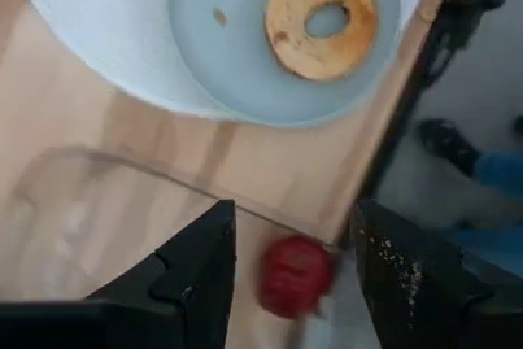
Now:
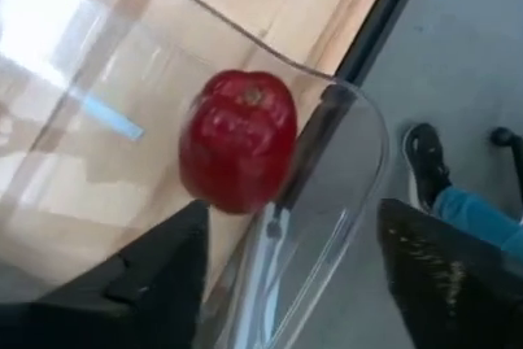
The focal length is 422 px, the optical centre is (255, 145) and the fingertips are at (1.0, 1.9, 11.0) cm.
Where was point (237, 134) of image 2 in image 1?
[294, 285]
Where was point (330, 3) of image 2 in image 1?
[338, 160]
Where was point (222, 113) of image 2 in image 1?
[282, 275]
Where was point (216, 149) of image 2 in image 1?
[282, 297]
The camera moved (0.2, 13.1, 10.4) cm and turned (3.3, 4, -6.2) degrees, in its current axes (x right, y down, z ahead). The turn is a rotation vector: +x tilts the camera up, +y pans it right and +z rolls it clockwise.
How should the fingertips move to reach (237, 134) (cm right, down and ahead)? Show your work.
Same point in image 1: (294, 285)
Lens distortion: small
Corrected for the turn = (294, 285) rotated by (-3.3, -4, 6.2) degrees = (248, 314)
Disparity in y = 314 - 134 = 180 px
Pixels from centre = 314 - 145 = 169 px
Depth = (focal length * move down - pixels from centre * move ahead) / disparity = (422 * 13.1 - 169 * 10.4) / 180 = (5528.2 - 1757.6) / 180 = 3770.6 / 180 = 20.9 cm
Right of the camera = (x - centre x) * depth / focal length = (237 - 255) * 20.9 / 422 = -0.9 cm
Down from the camera = (y - centre y) * depth / focal length = (134 - 145) * 20.9 / 422 = -0.5 cm
Offset = (right, down, depth) - fingertips = (-0.9, -0.5, 20.9) - (1.0, 1.9, 11.0) = (-1.9, -2.4, 9.9) cm
Would closing now pinch that exact spot? no
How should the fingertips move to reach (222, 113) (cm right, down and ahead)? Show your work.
Same point in image 1: (282, 275)
Lens distortion: small
Corrected for the turn = (282, 275) rotated by (-3.3, -4, 6.2) degrees = (237, 303)
Disparity in y = 303 - 113 = 190 px
Pixels from centre = 303 - 145 = 158 px
Depth = (focal length * move down - pixels from centre * move ahead) / disparity = (422 * 13.1 - 158 * 10.4) / 190 = (5528.2 - 1643.2) / 190 = 3885 / 190 = 20.4 cm
Right of the camera = (x - centre x) * depth / focal length = (222 - 255) * 20.4 / 422 = -1.6 cm
Down from the camera = (y - centre y) * depth / focal length = (113 - 145) * 20.4 / 422 = -1.5 cm
Offset = (right, down, depth) - fingertips = (-1.6, -1.5, 20.4) - (1.0, 1.9, 11.0) = (-2.6, -3.4, 9.4) cm
Would closing now pinch that exact spot? no
